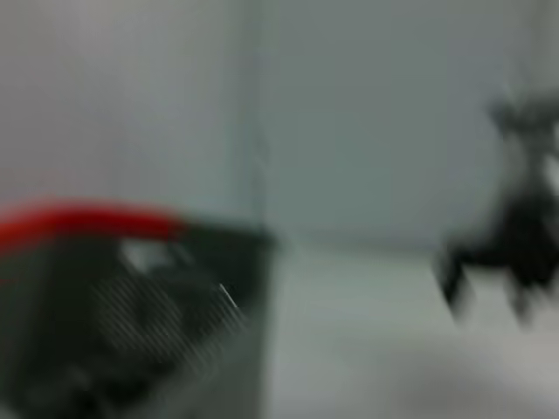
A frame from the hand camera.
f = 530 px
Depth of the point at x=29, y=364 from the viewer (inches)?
About 20.0 inches.

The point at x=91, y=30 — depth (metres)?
About 0.522 metres.

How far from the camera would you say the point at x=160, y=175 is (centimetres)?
About 66.9 centimetres.

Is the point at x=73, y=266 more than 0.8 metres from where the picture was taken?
No.

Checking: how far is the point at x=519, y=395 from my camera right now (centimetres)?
About 55.3 centimetres.

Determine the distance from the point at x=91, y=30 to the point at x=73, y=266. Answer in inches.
About 9.1 inches.

